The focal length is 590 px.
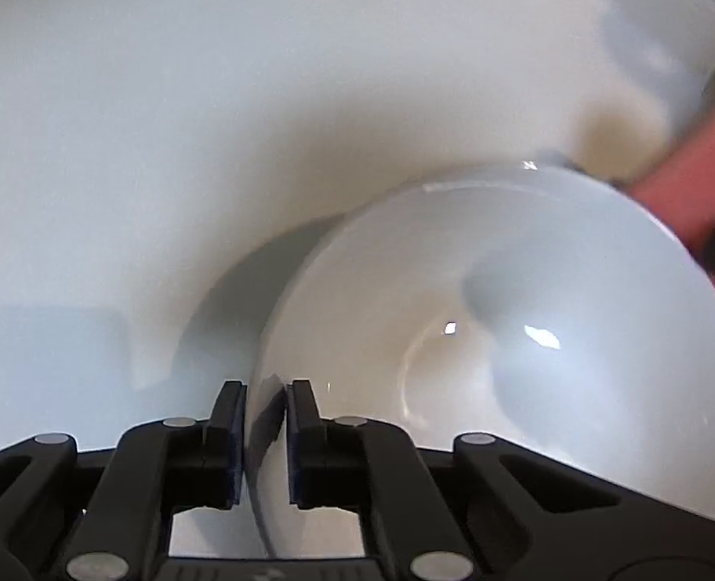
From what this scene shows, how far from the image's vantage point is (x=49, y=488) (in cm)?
7.8

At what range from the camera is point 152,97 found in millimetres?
298

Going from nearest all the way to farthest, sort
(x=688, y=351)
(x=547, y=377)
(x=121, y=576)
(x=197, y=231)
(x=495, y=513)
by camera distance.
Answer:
(x=121, y=576), (x=495, y=513), (x=688, y=351), (x=547, y=377), (x=197, y=231)

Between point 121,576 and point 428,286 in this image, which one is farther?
point 428,286

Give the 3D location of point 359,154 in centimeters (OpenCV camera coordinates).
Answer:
(0.2, -7.0, 30.0)

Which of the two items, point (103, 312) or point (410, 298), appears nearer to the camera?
point (410, 298)

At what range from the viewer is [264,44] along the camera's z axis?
32.1 cm

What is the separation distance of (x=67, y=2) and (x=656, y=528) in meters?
0.40

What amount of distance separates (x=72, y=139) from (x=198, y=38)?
97 mm

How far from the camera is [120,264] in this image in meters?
0.26

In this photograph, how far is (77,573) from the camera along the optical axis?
0.193 feet

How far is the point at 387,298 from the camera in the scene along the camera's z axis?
0.694 ft

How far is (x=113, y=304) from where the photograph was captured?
25.4 cm

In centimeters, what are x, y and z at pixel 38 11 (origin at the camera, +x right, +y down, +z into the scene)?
(-20.3, -18.4, 31.3)

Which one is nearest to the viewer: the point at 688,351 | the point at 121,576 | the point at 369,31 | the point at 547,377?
the point at 121,576

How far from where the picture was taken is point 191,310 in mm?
258

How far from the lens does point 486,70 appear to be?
33.6cm

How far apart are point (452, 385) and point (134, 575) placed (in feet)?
0.59

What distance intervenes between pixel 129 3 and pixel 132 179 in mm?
138

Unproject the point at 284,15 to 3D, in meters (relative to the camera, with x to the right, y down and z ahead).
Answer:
(-0.041, -0.168, 0.332)

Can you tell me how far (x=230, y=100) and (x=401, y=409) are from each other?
187 millimetres

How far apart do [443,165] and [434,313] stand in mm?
113

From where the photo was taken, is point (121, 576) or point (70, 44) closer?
point (121, 576)
